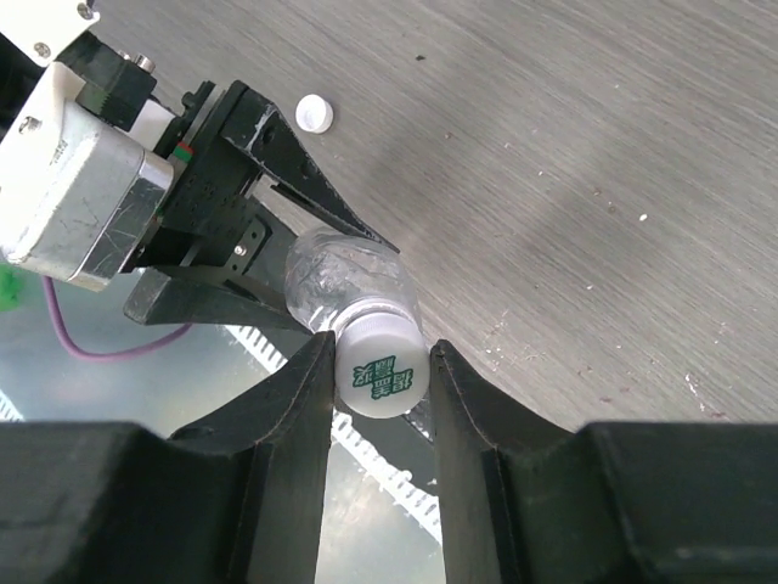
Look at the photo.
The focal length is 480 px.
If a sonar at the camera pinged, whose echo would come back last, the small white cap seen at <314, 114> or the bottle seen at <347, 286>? The small white cap
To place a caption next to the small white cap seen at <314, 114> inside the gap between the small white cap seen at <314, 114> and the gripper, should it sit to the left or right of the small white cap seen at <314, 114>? Right
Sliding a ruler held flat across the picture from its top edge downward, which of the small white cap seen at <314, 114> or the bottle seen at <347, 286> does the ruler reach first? The small white cap
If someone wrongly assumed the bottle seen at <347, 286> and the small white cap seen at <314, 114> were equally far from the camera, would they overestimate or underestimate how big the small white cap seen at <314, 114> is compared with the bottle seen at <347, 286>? Underestimate
